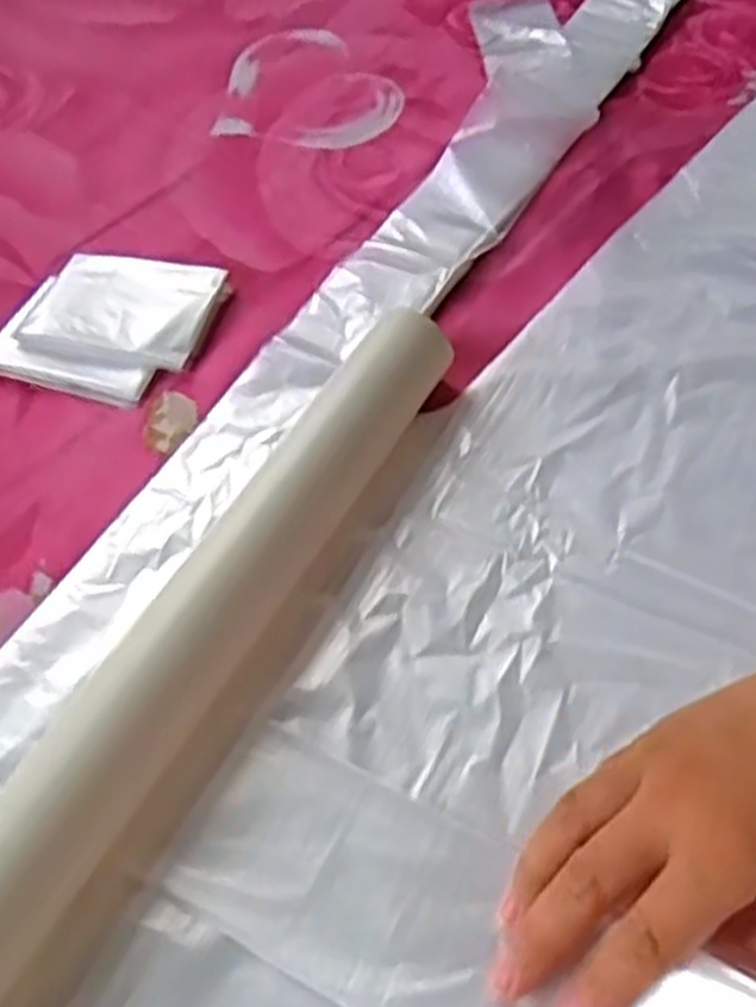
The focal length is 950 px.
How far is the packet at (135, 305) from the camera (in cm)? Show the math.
Opposite edges: (36, 295), (211, 322)
True span ~ 8.8 cm
Span in pixels = sqrt((211 - 36)**2 + (322 - 295)**2) = 177 px
Distance from the camera = focal length * true span / span in pixels = 950 * 8.8 / 177 = 47.2 cm
